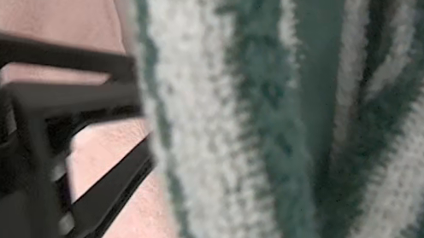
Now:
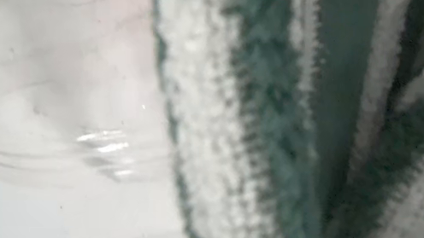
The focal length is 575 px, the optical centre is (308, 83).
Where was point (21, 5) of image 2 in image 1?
out of view
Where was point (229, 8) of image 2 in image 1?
moved
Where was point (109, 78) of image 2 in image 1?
out of view
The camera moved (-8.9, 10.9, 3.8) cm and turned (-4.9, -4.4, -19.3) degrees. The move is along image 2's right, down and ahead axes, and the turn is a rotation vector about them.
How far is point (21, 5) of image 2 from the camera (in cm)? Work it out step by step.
Same point in image 1: out of view, so can't triangulate
Depth by eye ~ 35.6 cm
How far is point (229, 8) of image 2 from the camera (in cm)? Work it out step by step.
Same point in image 1: it moved, so can't triangulate
Depth by eye ~ 6.8 cm
